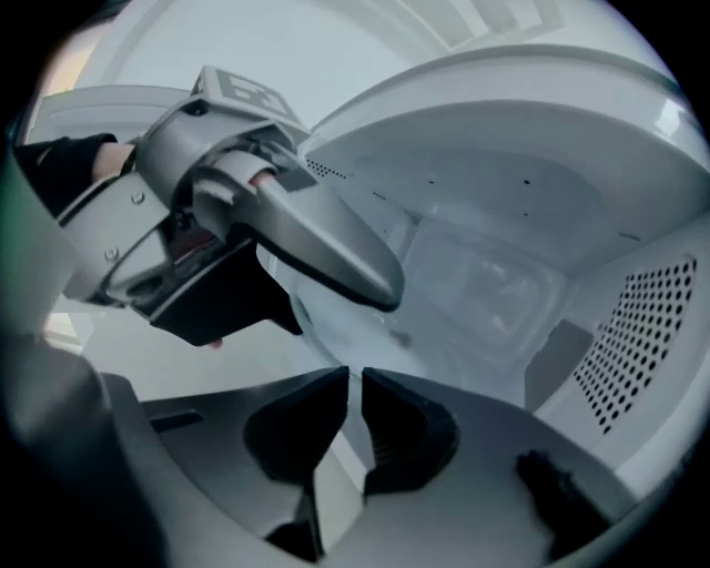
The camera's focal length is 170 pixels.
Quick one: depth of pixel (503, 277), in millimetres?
approx. 216 mm

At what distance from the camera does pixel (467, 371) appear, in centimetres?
approx. 23.0 cm

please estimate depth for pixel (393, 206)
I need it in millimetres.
approx. 275 mm

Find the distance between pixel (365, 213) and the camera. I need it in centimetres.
approx. 26.7 cm

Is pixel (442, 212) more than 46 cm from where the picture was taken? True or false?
false

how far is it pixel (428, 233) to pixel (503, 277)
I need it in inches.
approx. 6.4 in

